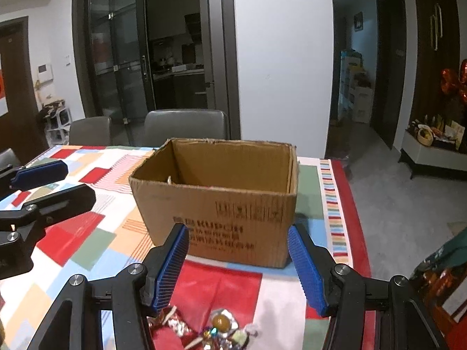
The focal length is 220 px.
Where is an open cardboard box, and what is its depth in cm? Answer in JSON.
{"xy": [221, 208], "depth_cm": 25.9}
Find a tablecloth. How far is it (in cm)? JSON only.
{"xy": [78, 236], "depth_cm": 36.2}
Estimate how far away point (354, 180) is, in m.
1.71
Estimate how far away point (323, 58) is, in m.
1.08
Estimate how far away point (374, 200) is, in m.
1.46
